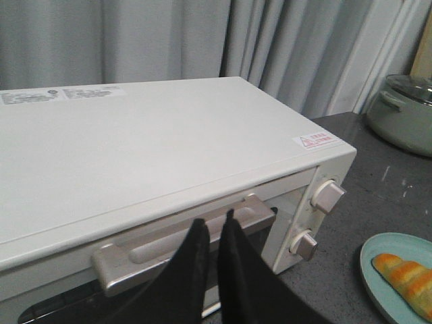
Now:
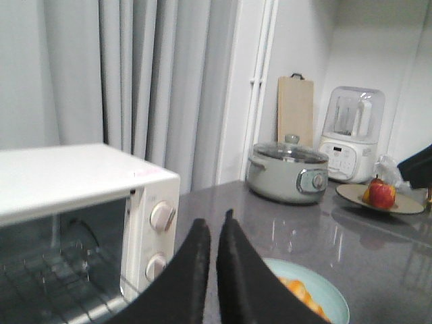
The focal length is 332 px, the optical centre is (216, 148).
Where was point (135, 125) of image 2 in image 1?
[259, 42]
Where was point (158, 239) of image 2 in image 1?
[312, 216]
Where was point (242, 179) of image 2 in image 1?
[356, 112]
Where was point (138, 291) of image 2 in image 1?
[279, 266]
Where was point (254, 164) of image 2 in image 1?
[385, 102]
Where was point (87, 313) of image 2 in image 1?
hidden
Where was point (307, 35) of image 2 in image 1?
out of view
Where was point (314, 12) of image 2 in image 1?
out of view
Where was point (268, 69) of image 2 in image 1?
out of view
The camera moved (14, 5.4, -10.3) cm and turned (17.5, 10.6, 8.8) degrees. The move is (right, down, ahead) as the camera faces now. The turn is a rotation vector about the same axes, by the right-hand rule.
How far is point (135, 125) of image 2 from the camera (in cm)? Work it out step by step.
In image 1: (259, 42)
Lens distortion: small
Without the rotation = (259, 42) rotated by (-17.5, -10.6, -8.8) degrees = (188, 146)
Shift in x = 188 − 135 = 53 px
Pixels from centre = 188 − 216 = -28 px
Depth = (focal length × move right − pixels from centre × move ahead) ÷ shift = (332 × 14 − (-28) × (-10.3)) ÷ 53 = (4648 − 288.4) ÷ 53 = 4359.6 ÷ 53 = 82.3 cm
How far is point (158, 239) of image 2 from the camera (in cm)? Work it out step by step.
In image 1: (312, 216)
Lens distortion: small
Without the rotation = (312, 216) rotated by (-17.5, -10.6, -8.8) degrees = (273, 314)
Shift in x = 273 − 158 = 115 px
Pixels from centre = 273 − 216 = 57 px
Depth = (focal length × move right − pixels from centre × move ahead) ÷ shift = (332 × 14 − 57 × (-10.3)) ÷ 115 = (4648 − (-587.1)) ÷ 115 = 5235.1 ÷ 115 = 45.5 cm
